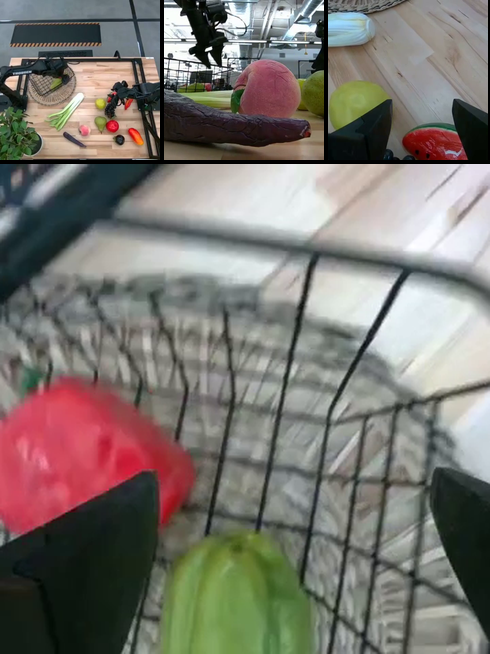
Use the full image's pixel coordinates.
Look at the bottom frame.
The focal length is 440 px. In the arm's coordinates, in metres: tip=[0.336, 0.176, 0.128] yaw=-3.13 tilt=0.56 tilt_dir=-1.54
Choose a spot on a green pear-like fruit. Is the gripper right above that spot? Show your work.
Green pear-like fruit: at (232, 598)
Where the gripper would land: (278, 500)
Gap right in the image ~ -0.019 m
Gap up in the image ~ -0.039 m
Image right, in the arm's axes = (cos(yaw), sin(yaw)) = (cos(-3.13), sin(-3.13)) = (-1.000, -0.012)
Image up, in the arm's axes = (-sin(yaw), cos(yaw)) = (0.012, -1.000)
Move = gap right * image right + gap up * image up = -0.019 * (-1.000, -0.012) + (-0.039) * (0.012, -1.000) = (0.019, 0.039) m
New position = tip + move = (0.336, 0.176) + (0.019, 0.039) = (0.355, 0.215) m
Distance to move = sqrt(0.019**2 + 0.039**2) = 0.043 m
Lined up (within 0.02 m)? 0.043 >= 0.02, so no
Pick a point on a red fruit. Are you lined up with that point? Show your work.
Red fruit: at (74, 451)
Where the gripper would land: (278, 500)
Gap right in the image ~ -0.079 m
Gap up in the image ~ 0.016 m
Image right, in the arm's axes = (cos(yaw), sin(yaw)) = (cos(-3.13), sin(-3.13)) = (-1.000, -0.012)
Image up, in the arm's axes = (-sin(yaw), cos(yaw)) = (0.012, -1.000)
Move = gap right * image right + gap up * image up = -0.079 * (-1.000, -0.012) + 0.016 * (0.012, -1.000) = (0.079, -0.015) m
New position = tip + move = (0.336, 0.176) + (0.079, -0.015) = (0.415, 0.161) m
Distance to move = sqrt(0.079**2 + (-0.015)**2) = 0.080 m
Lined up (within 0.02 m)? 0.080 >= 0.02, so no
